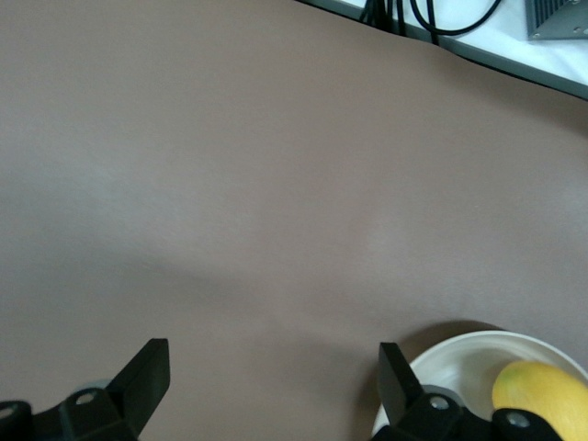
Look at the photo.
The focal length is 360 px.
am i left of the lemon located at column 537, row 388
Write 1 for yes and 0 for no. 1
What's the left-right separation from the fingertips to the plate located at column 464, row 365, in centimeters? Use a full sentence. The side-to-side move that centers the gripper on the plate located at column 464, row 365 is 14.9 cm right.
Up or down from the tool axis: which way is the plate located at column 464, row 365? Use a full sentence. In the tool frame, the vertical direction toward the plate located at column 464, row 365 is down.
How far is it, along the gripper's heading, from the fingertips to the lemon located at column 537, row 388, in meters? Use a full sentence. Measured along the approach axis, the fingertips are short of the lemon located at column 537, row 388 by 0.086 m.
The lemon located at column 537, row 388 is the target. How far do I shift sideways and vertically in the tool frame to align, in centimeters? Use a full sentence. The sideways and vertical offset from the gripper's axis to the lemon located at column 537, row 388 is 18.5 cm right and 6.4 cm down.
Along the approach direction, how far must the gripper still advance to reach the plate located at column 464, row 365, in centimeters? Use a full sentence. Along where the gripper points, the separation between its tips and the plate located at column 464, row 365 is 12.4 cm.
